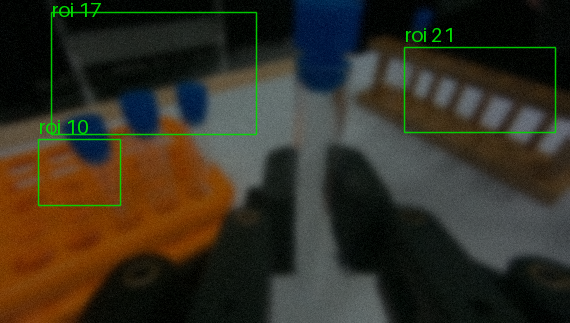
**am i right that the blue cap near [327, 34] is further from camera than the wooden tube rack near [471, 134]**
No

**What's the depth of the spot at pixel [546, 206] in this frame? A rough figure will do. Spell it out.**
Two hundred sixty-six millimetres

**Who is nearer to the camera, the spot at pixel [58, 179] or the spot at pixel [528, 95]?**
The spot at pixel [58, 179]

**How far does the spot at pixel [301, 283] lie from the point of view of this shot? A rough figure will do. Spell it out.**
One hundred two millimetres

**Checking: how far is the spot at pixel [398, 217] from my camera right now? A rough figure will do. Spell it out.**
Seventy-one millimetres

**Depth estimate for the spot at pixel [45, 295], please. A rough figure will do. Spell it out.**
One hundred forty-four millimetres

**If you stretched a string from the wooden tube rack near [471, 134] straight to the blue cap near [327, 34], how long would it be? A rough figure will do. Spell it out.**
Three hundred thirty-eight millimetres

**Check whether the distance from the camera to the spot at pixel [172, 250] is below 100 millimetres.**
No

